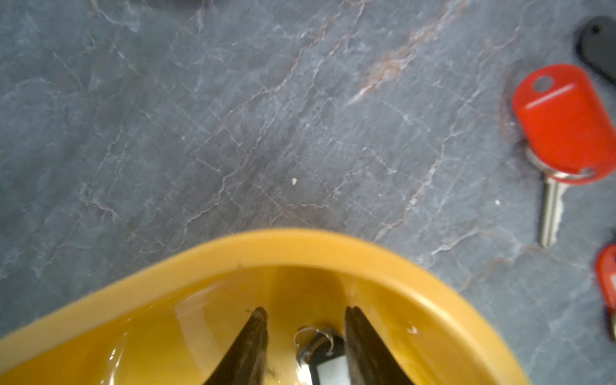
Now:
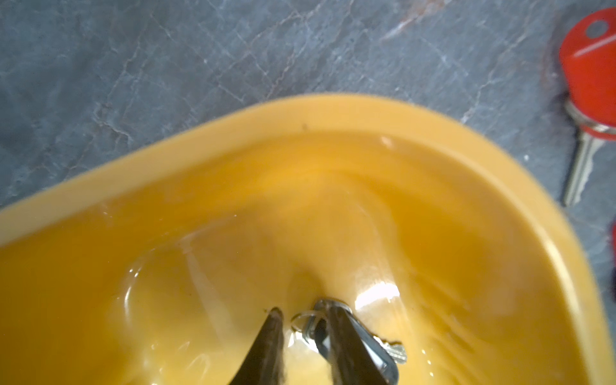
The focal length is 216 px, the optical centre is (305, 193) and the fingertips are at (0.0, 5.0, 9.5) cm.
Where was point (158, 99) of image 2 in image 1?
[141, 176]
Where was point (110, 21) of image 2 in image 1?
[96, 109]
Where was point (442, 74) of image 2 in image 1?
[405, 131]
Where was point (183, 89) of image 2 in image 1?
[163, 164]
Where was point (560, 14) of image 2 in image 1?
[509, 70]
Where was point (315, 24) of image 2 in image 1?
[283, 97]
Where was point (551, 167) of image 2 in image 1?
[523, 210]
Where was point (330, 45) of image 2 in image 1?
[298, 114]
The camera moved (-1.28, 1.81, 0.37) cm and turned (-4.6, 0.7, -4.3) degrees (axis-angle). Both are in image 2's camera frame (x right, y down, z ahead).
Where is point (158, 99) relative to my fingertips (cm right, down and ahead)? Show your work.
In image 1: (141, 176)
Lens distortion: small, but non-square pixels can throw off triangulation
Depth ≈ 9.9 cm
Right of the camera ≈ -6.8 cm
Down from the camera ≈ -4.1 cm
From the fingertips = (right, down, depth) - fingertips = (-6.8, -4.1, 9.9) - (0.0, 5.0, 9.5) = (-6.8, -9.1, 0.4) cm
Between the fingers? no
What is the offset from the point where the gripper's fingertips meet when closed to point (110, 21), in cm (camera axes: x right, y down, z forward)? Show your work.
In image 1: (96, 109)
Lens distortion: small, but non-square pixels can throw off triangulation
Depth ≈ 9.6 cm
Right of the camera ≈ -8.7 cm
Down from the camera ≈ -7.2 cm
From the fingertips = (right, down, depth) - fingertips = (-8.7, -7.2, 9.6) - (0.0, 5.0, 9.5) = (-8.7, -12.2, 0.1) cm
Between the fingers? no
